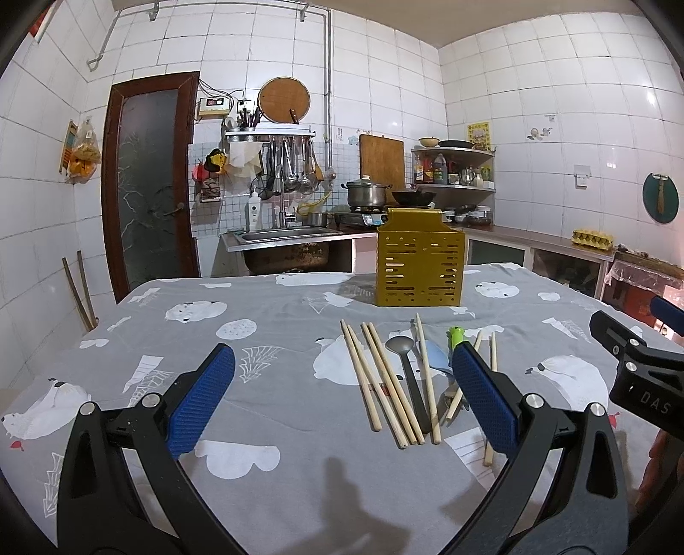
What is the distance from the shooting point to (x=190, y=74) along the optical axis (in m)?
1.142

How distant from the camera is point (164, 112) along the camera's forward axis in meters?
1.159

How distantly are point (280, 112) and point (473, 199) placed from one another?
1804 mm

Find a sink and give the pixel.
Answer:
(281, 235)

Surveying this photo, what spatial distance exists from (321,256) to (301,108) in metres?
1.080

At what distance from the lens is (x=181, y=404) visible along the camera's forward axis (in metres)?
0.062

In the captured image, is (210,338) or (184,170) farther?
(184,170)

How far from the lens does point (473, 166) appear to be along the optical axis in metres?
2.009

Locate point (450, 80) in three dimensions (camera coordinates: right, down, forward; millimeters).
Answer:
(1115, -1968, 2008)

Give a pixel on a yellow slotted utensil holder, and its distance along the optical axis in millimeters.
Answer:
[419,270], 429 millimeters

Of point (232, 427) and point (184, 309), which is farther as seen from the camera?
point (184, 309)

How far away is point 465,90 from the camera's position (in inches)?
75.18

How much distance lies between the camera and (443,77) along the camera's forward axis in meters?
2.069

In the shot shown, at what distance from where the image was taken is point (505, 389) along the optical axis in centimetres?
6.8

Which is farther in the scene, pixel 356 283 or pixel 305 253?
pixel 305 253

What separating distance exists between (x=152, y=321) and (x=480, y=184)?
229.0 centimetres

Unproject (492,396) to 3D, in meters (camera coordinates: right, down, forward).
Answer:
(0.049, 0.040, 0.068)

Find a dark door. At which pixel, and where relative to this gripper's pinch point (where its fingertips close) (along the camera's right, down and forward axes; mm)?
(145,183), offset (-1218, -584, 1103)

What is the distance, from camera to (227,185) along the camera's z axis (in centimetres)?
148.4

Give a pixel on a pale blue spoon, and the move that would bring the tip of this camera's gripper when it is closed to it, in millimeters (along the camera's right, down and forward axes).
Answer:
(436,356), offset (113, 67, 160)

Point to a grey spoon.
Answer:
[406, 366]

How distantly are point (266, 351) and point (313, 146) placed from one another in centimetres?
167.5
